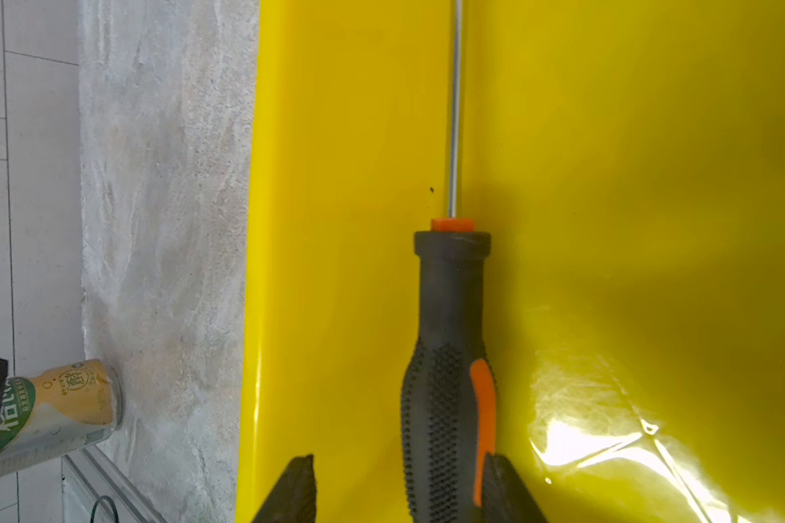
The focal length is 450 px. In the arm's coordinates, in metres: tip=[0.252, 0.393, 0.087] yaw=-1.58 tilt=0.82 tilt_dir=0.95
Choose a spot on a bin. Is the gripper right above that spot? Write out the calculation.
Bin: pixel (750, 107)
Spot straight below the gripper: (503, 400)
Gap right in the picture ≈ 0.052 m
Gap up in the picture ≈ 0.072 m
Picture right, in the arm's axes = (cos(yaw), sin(yaw)) = (cos(-1.58), sin(-1.58)) = (-0.009, -1.000)
Picture up, in the arm's axes = (-sin(yaw), cos(yaw)) = (1.000, -0.009)
Move = gap right × picture right + gap up × picture up = 0.052 × (-0.009, -1.000) + 0.072 × (1.000, -0.009) = (0.072, -0.053) m
New position = tip + move = (0.252, 0.393) + (0.072, -0.053) = (0.324, 0.340) m
Distance to move = √(0.072² + (-0.053)²) = 0.089 m
Lined up (within 0.02 m)? 0.089 ≥ 0.02, so no
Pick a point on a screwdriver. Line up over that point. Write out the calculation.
Screwdriver: pixel (450, 348)
Spot straight below the gripper: (503, 400)
Gap right in the picture ≈ -0.011 m
Gap up in the picture ≈ 0.013 m
Picture right, in the arm's axes = (cos(yaw), sin(yaw)) = (cos(-1.58), sin(-1.58)) = (-0.009, -1.000)
Picture up, in the arm's axes = (-sin(yaw), cos(yaw)) = (1.000, -0.009)
Move = gap right × picture right + gap up × picture up = -0.011 × (-0.009, -1.000) + 0.013 × (1.000, -0.009) = (0.013, 0.011) m
New position = tip + move = (0.252, 0.393) + (0.013, 0.011) = (0.265, 0.404) m
Distance to move = √(0.013² + 0.011²) = 0.017 m
Already lined up (within 0.02 m)? 0.017 < 0.02, so yes
